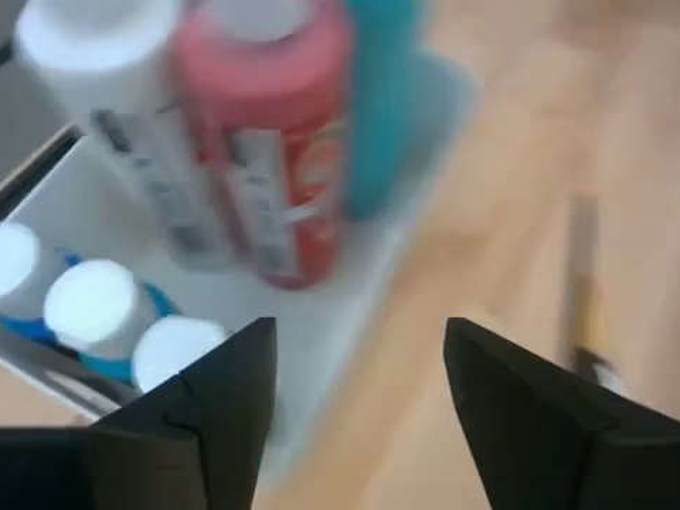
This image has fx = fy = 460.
Looking at the picture, is the white bottle seen at <94, 43> down or up from the white cap seen at <179, 339>? Just say which.
Up
Will the fingertips stop short of the white cap seen at <179, 339> if the gripper is pushed forward 30 millimeters?
No
Horizontally, is the gripper to the left or right of the white cap seen at <179, 339> in the frame?
Right
Lateral avoidance of the white bottle seen at <94, 43>: which direction should the gripper move?
Right
